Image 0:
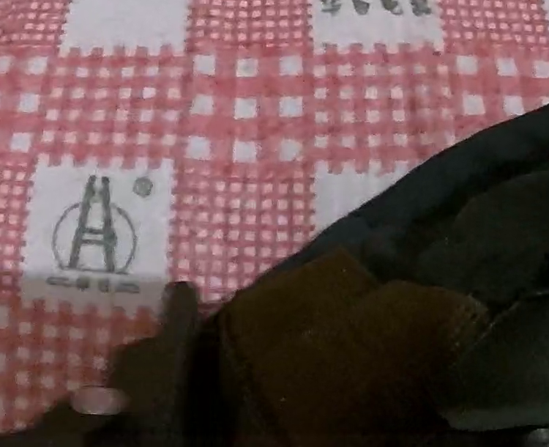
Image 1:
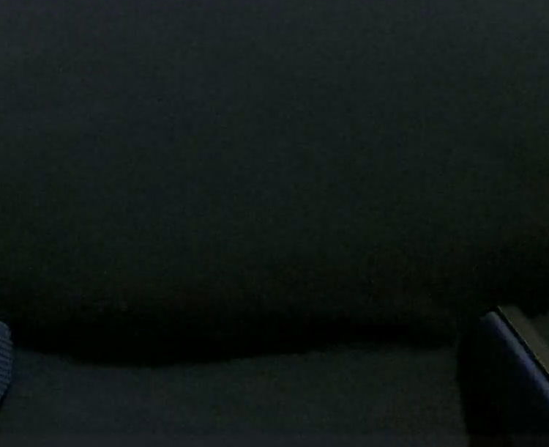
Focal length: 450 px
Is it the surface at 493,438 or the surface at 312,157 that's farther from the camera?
The surface at 312,157.
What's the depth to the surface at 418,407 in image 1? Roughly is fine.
~0.09 m.
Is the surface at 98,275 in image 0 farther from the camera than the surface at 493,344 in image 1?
Yes.
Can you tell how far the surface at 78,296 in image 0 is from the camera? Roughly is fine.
~0.12 m.
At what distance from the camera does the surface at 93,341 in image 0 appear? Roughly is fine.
~0.12 m.
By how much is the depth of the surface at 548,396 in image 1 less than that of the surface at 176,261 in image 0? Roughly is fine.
0.05 m.
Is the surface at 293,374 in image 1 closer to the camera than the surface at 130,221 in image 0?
Yes.
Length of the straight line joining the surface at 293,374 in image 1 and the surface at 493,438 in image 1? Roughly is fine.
~0.05 m.
